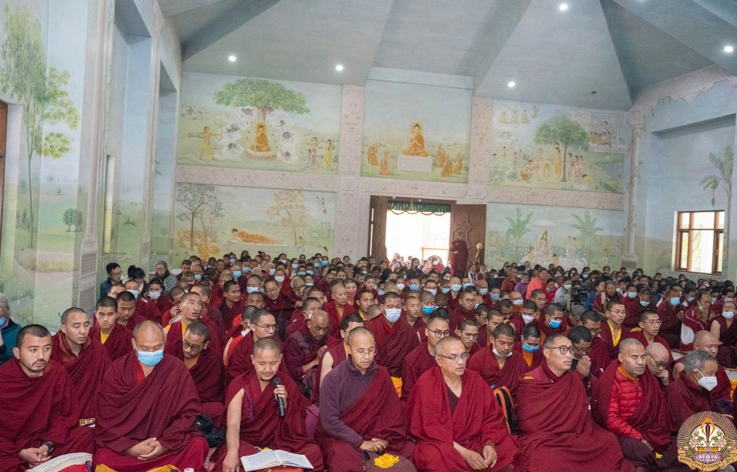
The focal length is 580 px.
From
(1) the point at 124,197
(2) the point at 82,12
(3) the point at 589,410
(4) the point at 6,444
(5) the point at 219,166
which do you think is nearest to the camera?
(4) the point at 6,444

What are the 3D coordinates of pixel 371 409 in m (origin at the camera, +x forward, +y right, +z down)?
(4.42, 0.02, 1.32)

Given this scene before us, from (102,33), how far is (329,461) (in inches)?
170

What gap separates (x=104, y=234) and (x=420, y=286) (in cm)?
586

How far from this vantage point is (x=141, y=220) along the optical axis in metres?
11.4

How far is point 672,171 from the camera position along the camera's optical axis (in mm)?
18182

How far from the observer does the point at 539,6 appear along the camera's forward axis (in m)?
3.30

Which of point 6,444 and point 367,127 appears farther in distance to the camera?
point 367,127

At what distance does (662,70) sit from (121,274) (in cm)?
1290

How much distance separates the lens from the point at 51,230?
692 cm

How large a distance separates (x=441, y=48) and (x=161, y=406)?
9101mm

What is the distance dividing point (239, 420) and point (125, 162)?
28.6 ft

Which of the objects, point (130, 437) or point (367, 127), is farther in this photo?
point (367, 127)

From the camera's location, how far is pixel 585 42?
7.32 metres

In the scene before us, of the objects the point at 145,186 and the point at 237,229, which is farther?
the point at 237,229

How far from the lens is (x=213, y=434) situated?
473 centimetres

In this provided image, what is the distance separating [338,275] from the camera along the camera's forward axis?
10936mm

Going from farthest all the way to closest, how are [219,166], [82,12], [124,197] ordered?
[219,166]
[124,197]
[82,12]

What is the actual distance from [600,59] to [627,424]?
8.33m

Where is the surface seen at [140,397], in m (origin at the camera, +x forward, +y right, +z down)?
(4.09, -1.60, 1.13)

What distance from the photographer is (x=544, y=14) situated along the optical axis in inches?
142

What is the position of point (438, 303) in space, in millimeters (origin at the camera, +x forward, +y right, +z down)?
(8361, 1002, 965)

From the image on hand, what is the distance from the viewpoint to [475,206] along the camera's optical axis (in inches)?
686
